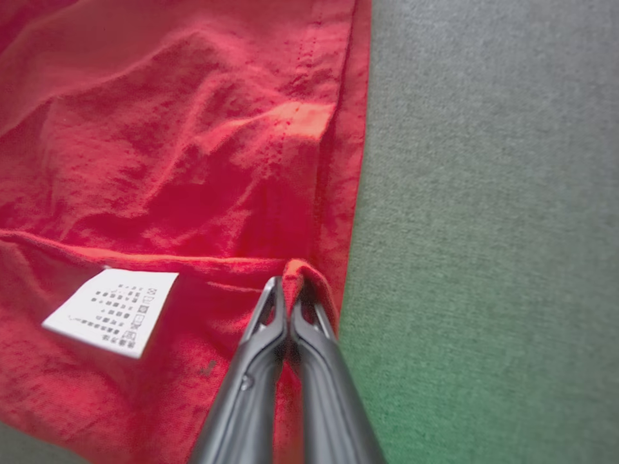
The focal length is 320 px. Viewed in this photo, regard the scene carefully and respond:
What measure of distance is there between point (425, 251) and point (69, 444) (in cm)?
13.6

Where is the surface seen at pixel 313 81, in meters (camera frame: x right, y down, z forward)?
(0.001, -0.055, 0.117)

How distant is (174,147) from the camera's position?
113 mm

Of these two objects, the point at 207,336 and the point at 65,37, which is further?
the point at 65,37

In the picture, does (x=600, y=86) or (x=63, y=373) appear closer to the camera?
(x=63, y=373)

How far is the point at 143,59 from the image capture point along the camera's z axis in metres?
0.120

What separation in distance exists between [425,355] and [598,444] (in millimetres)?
60

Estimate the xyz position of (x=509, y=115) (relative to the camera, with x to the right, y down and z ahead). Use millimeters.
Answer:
(73, -43, 122)

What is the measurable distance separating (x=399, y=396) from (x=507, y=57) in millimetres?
132

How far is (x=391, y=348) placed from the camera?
107mm

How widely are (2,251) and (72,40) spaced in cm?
9.1

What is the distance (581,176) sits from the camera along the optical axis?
11.7 centimetres

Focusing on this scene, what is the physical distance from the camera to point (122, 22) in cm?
12.5

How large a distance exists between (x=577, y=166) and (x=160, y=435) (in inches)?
6.64

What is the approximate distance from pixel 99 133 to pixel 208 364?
95 mm

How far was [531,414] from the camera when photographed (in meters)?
0.105

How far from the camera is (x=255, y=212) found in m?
0.104

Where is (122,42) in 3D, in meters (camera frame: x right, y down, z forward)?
(-0.077, -0.079, 0.124)

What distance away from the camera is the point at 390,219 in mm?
114

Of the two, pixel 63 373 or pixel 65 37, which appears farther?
pixel 65 37

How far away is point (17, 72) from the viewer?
0.404ft
